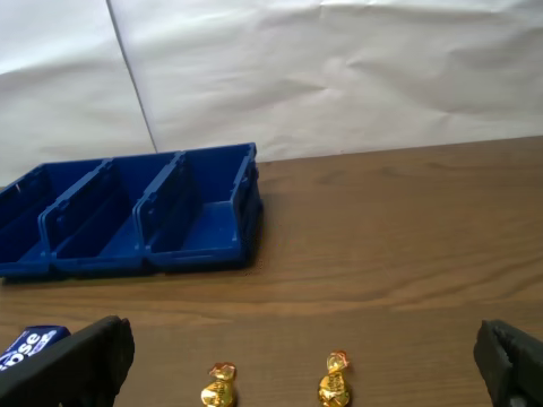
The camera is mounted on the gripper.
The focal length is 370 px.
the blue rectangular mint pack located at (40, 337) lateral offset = Left: 0.23 m.
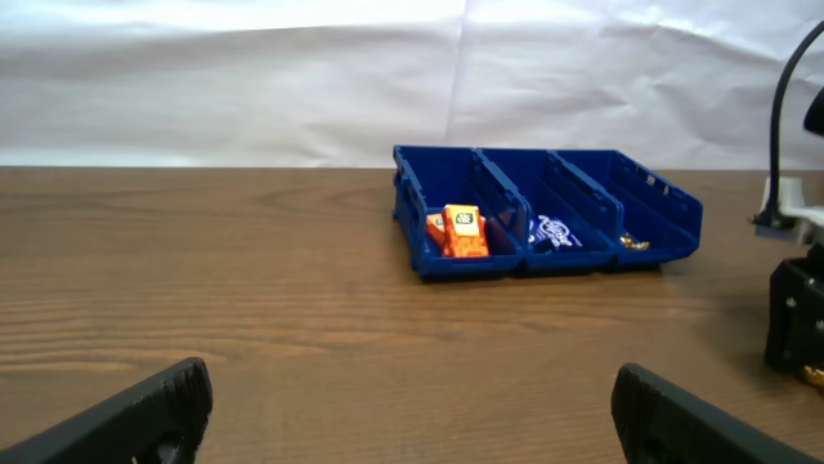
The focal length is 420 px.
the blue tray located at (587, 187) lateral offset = Right: 0.17 m.
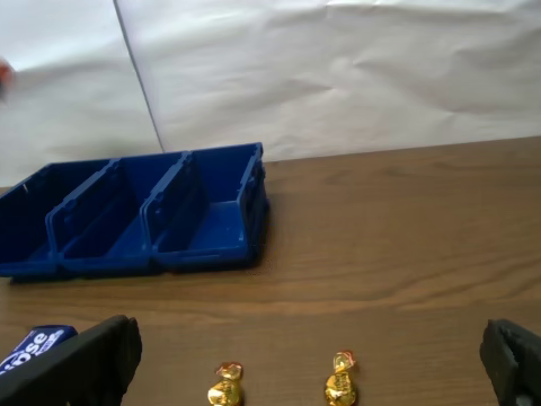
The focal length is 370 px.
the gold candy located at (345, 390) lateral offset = Right: 0.02 m.
